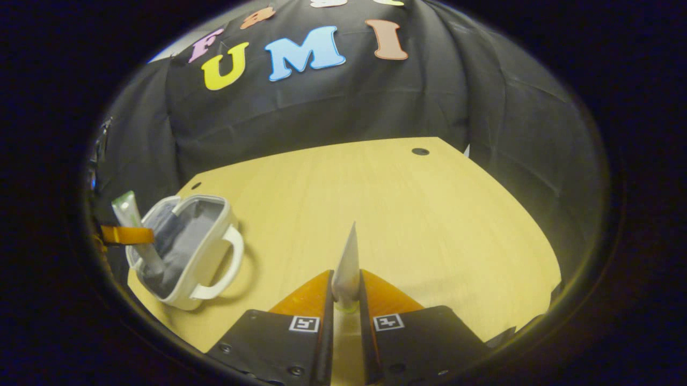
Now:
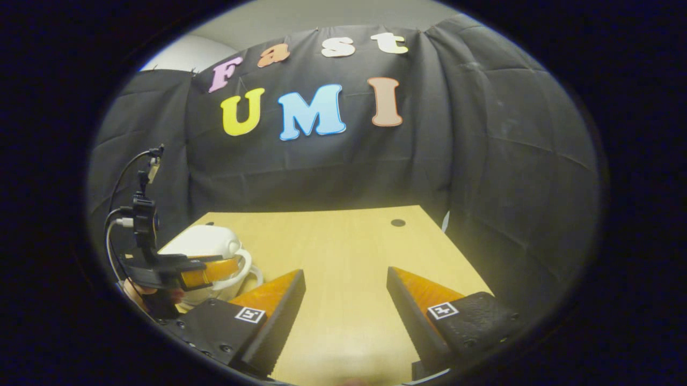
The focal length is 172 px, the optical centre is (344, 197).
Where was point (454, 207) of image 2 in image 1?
[475, 141]
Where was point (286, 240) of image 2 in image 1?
[286, 182]
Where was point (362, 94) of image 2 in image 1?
[360, 32]
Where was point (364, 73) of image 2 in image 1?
[360, 16]
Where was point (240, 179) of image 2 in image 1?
[229, 132]
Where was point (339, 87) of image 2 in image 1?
[333, 27]
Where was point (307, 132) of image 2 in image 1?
[300, 68]
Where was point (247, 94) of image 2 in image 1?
[229, 51]
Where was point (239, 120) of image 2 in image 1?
[222, 74]
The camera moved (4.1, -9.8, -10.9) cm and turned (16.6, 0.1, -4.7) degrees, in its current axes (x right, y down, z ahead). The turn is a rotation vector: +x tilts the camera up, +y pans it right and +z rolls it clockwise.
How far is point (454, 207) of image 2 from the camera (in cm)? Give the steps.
Same point in image 1: (475, 141)
Lens distortion: too large to triangulate
Depth ≈ 73.1 cm
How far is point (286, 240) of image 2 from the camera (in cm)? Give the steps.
Same point in image 1: (286, 182)
Lens distortion: too large to triangulate
Depth ≈ 54.9 cm
